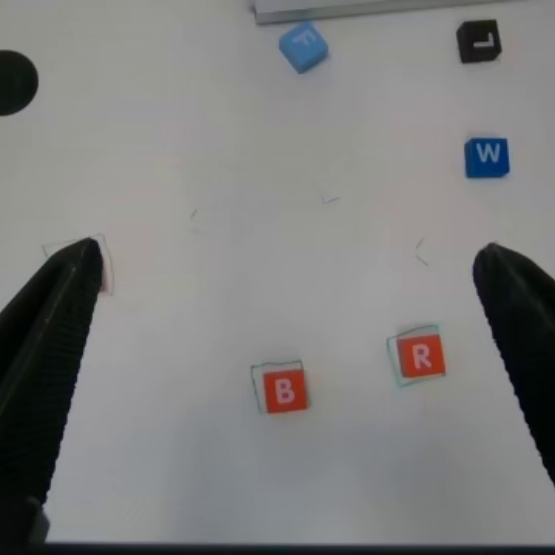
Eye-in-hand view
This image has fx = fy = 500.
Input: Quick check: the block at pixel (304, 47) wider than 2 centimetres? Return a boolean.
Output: true
